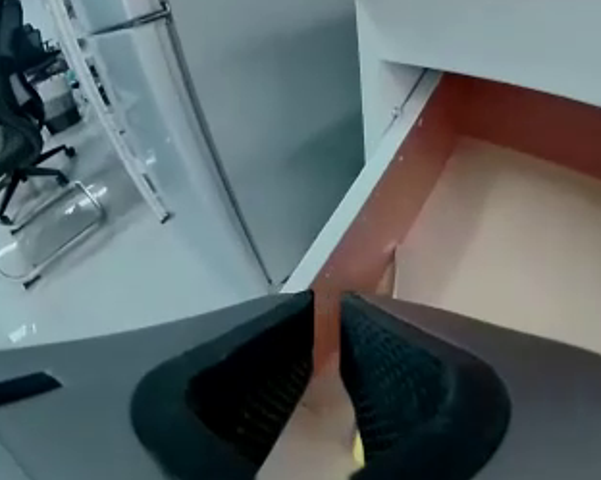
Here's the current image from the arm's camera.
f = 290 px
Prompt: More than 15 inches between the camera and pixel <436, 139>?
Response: no

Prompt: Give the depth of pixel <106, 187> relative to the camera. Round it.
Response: 50 inches

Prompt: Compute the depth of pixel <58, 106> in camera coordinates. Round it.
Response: 75 inches

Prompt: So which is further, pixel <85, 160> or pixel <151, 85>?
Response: pixel <85, 160>

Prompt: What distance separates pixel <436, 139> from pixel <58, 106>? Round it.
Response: 114 inches

